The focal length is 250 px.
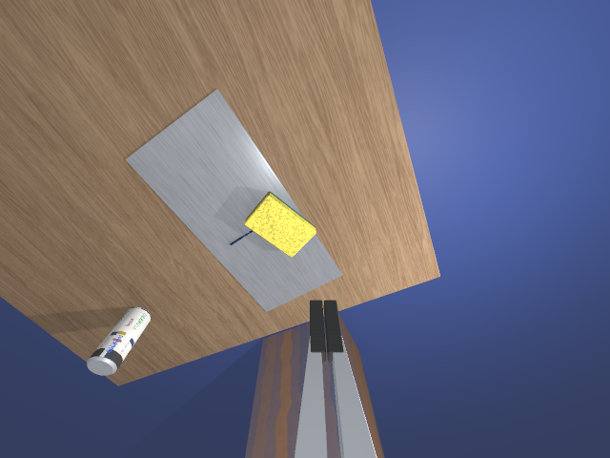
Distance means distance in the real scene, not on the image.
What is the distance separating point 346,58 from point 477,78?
1.042 meters

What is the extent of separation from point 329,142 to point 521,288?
6.081 ft

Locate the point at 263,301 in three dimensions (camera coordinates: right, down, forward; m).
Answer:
(-0.095, 0.167, 0.582)

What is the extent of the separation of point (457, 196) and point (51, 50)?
1494mm

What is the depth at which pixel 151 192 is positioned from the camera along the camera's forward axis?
1.510 ft

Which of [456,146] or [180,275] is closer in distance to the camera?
[180,275]

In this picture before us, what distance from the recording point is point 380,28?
3.247 ft

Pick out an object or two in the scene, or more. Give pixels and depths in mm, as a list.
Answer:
- sponge (280, 224): 464 mm
- can (119, 342): 502 mm

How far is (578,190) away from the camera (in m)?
1.310

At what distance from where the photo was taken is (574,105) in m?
1.128

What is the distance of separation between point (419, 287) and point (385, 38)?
1.325 m

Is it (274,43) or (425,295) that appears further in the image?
(425,295)

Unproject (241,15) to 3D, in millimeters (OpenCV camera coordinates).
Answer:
(-87, -293, 349)

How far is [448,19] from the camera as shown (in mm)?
981

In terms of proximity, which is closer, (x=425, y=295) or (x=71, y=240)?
(x=71, y=240)

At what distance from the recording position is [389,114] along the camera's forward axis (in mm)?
409

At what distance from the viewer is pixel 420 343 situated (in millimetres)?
1823

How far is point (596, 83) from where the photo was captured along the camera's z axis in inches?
42.91
